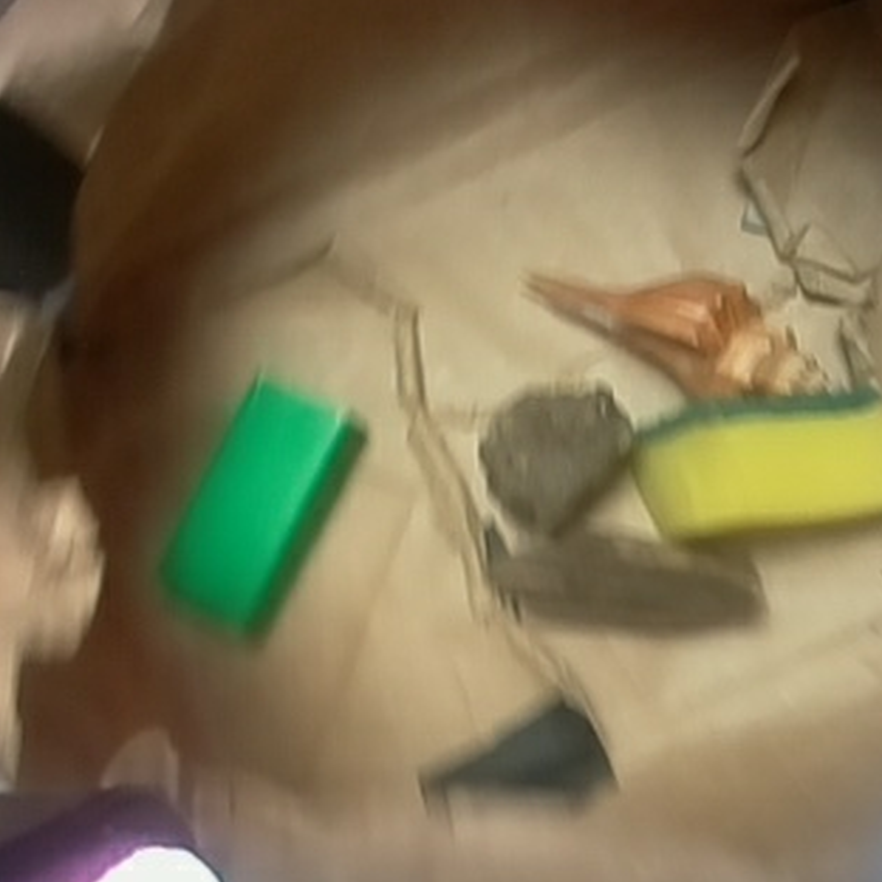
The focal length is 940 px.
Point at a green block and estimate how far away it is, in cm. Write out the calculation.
Position in the image: (255, 515)
Edges: (204, 614), (314, 400)
Apparent size = √((314 - 204)² + (614 - 400)²) = 241 px
Actual size ≈ 6.0 cm
Depth = focal length × actual size / apparent size = 940 × 6.0 / 241 = 23.4 cm
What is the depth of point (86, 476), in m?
0.250
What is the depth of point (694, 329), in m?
0.220
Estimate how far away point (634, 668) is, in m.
0.234
